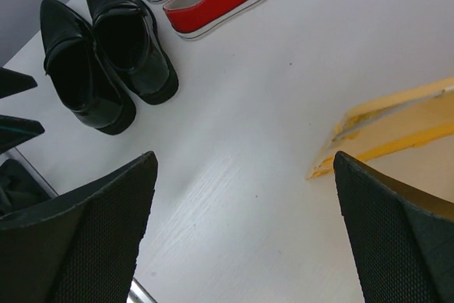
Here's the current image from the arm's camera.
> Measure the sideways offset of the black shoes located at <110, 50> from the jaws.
Left by 8.3 in
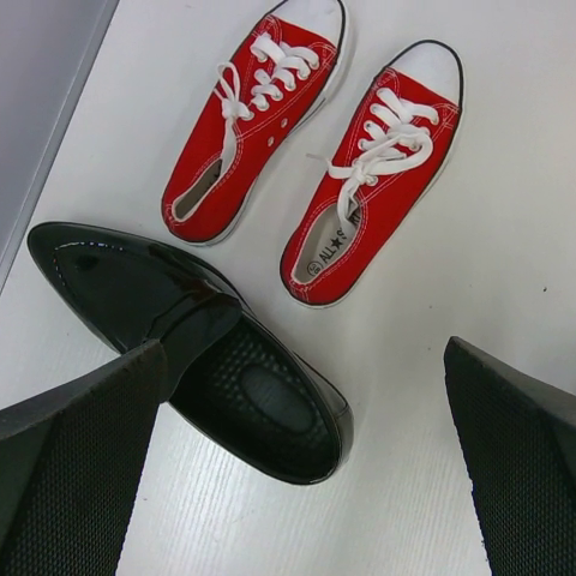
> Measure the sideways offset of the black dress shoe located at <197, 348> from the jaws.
Left by 2.7 in
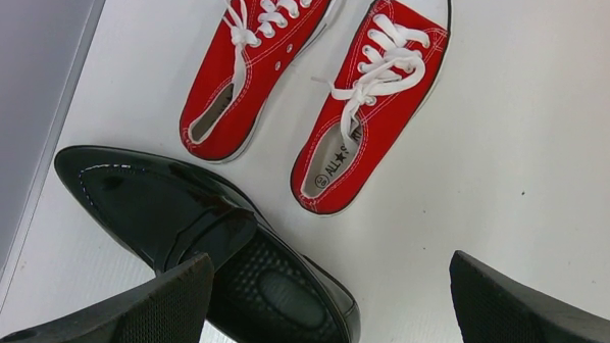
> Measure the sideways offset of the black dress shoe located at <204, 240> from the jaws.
Left by 3.7 in
